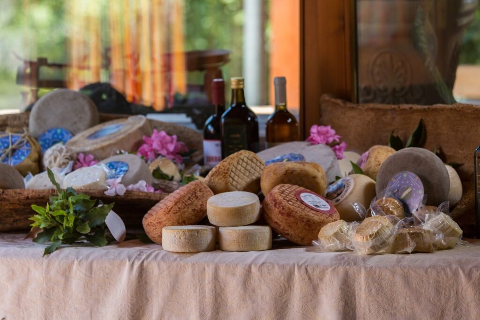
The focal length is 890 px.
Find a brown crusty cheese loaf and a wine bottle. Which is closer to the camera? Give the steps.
Brown crusty cheese loaf: pixel (298, 213), depth ~ 153.6 cm
Wine bottle: pixel (214, 125), depth ~ 204.5 cm
Comparison: 153.6 < 204.5
Answer: brown crusty cheese loaf
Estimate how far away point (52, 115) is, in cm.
226.8
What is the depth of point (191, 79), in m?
2.578
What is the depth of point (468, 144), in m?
1.812
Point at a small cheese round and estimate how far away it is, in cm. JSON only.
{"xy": [177, 209], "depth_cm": 156.6}
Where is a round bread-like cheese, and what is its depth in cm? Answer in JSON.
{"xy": [111, 137], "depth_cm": 216.0}
